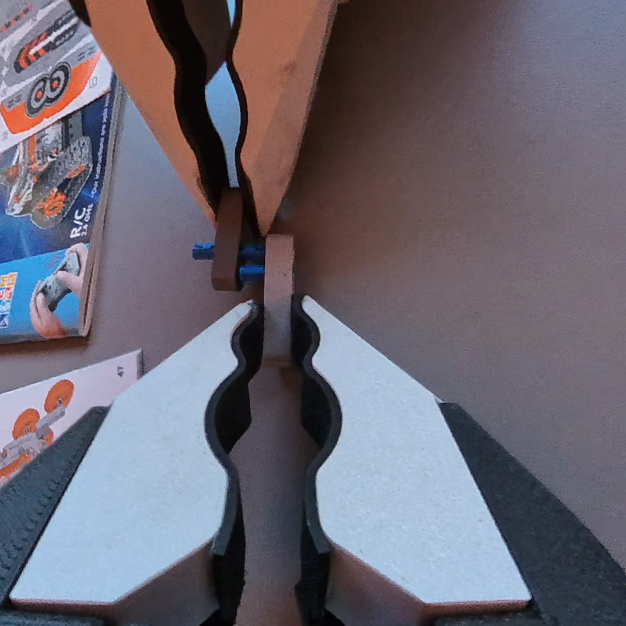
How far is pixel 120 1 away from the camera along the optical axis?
5.31 inches

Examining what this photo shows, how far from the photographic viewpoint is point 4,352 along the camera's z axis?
0.728 ft

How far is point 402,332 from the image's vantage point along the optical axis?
0.456 ft

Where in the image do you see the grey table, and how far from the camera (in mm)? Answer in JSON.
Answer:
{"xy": [606, 268], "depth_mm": 121}

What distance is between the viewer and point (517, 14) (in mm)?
149

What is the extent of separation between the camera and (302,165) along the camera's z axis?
0.170m

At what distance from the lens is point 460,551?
0.226 ft

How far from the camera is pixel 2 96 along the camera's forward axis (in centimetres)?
27.1

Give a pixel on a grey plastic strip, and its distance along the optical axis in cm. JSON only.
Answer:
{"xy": [279, 268], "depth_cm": 15.2}

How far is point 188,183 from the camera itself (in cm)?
15.9
